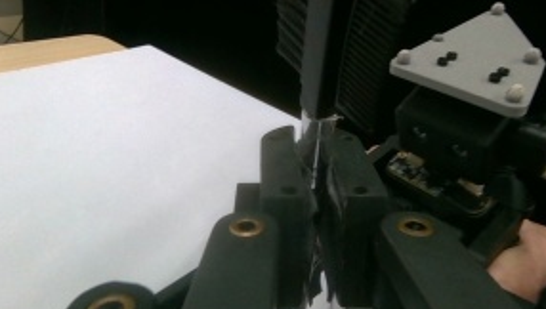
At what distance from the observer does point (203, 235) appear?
0.31 meters

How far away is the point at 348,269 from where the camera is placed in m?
0.08

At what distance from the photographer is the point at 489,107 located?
0.16 meters

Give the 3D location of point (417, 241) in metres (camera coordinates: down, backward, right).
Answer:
(0.014, -0.069, 0.024)

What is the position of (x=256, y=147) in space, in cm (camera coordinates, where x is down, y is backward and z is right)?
(-0.7, -43.9, -1.7)

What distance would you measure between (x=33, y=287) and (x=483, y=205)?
0.784 ft

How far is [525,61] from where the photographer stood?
172 mm

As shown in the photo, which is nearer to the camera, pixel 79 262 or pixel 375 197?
pixel 375 197

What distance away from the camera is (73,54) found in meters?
0.54

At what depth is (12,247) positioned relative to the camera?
0.824 feet

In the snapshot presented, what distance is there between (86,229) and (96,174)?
0.205 ft

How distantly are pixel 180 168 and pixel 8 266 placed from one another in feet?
0.51

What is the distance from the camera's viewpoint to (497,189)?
187 millimetres

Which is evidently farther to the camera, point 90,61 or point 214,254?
point 90,61

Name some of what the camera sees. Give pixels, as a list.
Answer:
- black comb (340, 21)

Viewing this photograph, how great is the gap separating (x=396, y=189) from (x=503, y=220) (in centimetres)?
4.6

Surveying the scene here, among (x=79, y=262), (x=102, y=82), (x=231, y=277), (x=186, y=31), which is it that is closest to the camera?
(x=231, y=277)

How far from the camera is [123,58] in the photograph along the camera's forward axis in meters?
0.53
